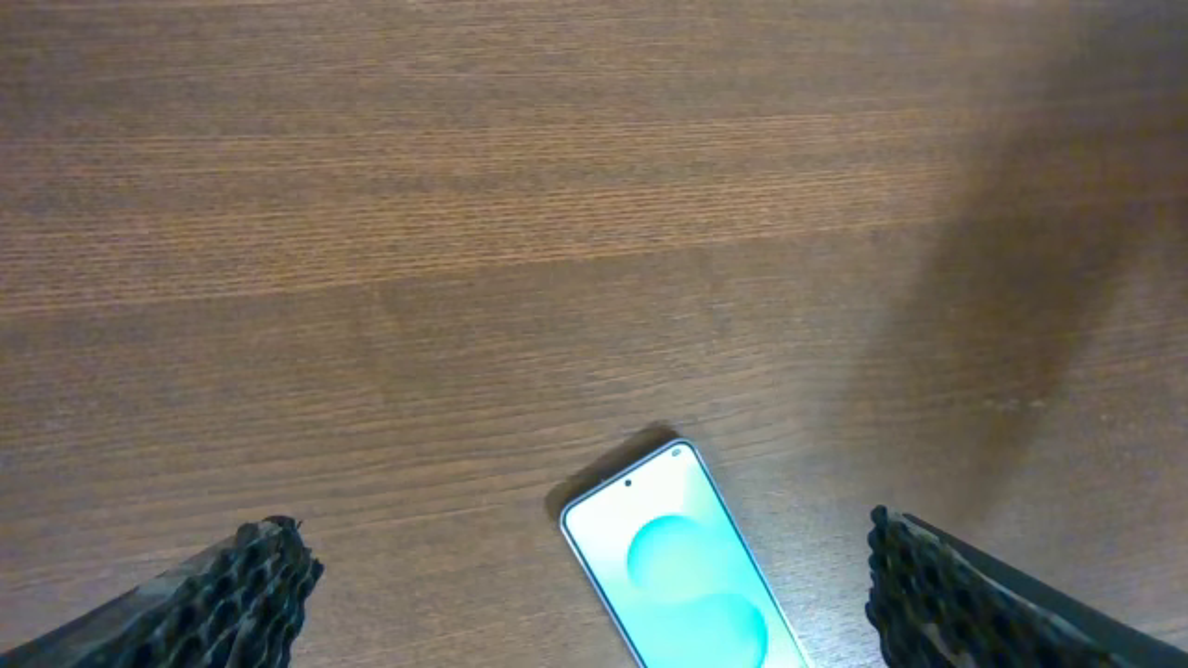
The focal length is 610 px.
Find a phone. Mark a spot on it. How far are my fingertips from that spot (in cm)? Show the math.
Where the fingertips would meet: pixel (589, 548), depth ≈ 9.5 cm
Phone: pixel (658, 544), depth ≈ 27.2 cm
Ahead = object depth - fingertip depth = 27.2 - 9.5 = 17.7 cm
Right of the fingertips ≈ 2.9 cm
Down from the fingertips ≈ 6.1 cm
Straight-line distance = √(ahead² + right² + down²) = √(17.7² + 2.9² + 6.1²) = 18.9 cm
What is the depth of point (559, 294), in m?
0.271
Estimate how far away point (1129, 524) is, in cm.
34.2
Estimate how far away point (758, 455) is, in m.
0.292
